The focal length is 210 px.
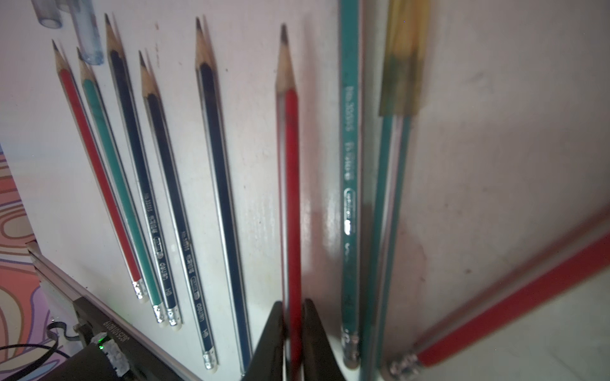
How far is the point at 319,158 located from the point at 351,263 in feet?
0.12

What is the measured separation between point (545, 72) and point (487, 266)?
4.7 centimetres

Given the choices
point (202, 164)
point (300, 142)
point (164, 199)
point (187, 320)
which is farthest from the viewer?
point (187, 320)

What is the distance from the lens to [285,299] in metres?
0.08

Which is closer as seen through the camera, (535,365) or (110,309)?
(535,365)

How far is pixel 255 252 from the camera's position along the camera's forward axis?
0.343 ft

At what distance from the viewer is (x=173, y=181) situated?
4.62 inches

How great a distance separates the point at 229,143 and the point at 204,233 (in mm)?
53

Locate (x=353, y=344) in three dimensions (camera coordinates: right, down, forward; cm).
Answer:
(1.9, 5.7, 8.6)

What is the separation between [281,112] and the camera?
6.6 centimetres

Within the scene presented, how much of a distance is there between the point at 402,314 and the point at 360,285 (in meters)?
0.02

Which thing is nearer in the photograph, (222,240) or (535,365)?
(535,365)

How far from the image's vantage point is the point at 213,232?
11.4 cm

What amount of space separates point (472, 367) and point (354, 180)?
0.230ft

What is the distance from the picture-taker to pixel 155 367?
18.7cm

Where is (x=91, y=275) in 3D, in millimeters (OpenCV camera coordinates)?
(-239, 88, 227)

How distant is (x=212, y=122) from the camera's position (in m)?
0.09

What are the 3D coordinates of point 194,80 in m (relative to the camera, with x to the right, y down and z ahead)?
(-0.051, -0.047, 0.095)

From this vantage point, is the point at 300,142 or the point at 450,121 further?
the point at 300,142

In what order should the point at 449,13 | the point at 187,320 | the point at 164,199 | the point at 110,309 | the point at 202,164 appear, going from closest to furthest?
the point at 449,13
the point at 202,164
the point at 164,199
the point at 187,320
the point at 110,309

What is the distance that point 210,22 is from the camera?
0.278 ft

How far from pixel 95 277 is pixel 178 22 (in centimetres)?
26.8

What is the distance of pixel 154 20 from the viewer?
0.319 ft
